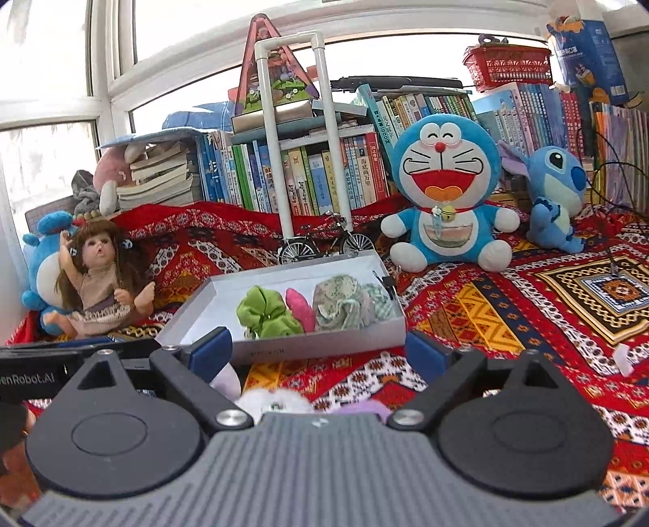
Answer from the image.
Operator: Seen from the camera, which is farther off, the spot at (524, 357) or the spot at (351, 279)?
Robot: the spot at (351, 279)
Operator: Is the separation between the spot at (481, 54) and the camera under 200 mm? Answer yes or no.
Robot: no
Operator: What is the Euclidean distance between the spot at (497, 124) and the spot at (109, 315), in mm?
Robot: 762 mm
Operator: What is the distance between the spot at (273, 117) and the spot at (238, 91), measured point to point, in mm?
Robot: 144 mm
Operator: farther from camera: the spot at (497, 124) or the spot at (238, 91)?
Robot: the spot at (238, 91)
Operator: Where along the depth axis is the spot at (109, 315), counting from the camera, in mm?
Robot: 386 mm
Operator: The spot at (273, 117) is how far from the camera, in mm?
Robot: 497 mm
